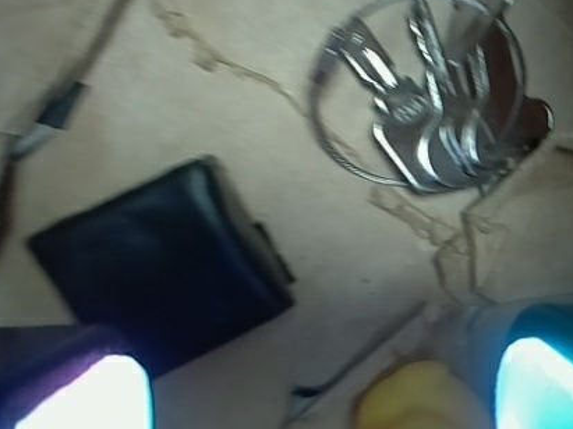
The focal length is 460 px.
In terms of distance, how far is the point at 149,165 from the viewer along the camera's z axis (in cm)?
12.3

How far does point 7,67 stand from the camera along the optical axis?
11.8 centimetres

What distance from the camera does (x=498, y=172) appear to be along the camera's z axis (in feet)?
0.377

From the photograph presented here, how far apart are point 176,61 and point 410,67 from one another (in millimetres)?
62

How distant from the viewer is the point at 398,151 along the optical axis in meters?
0.118

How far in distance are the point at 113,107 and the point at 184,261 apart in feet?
0.157

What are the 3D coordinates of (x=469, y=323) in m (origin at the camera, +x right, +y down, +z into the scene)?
(0.049, 0.030, 0.124)

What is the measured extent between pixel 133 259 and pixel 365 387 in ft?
0.230

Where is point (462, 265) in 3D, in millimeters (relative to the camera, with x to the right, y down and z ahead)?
(47, 14, 123)

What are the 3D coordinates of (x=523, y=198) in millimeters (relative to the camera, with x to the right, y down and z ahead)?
(63, -4, 119)

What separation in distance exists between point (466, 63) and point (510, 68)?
0.039ft

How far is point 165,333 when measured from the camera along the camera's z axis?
0.349ft

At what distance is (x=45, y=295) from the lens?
127 millimetres

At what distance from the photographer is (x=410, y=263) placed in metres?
0.125

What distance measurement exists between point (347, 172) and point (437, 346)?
0.053 m

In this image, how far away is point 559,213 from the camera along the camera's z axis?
11.9cm

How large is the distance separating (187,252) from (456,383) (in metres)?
0.076

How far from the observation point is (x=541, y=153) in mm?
107
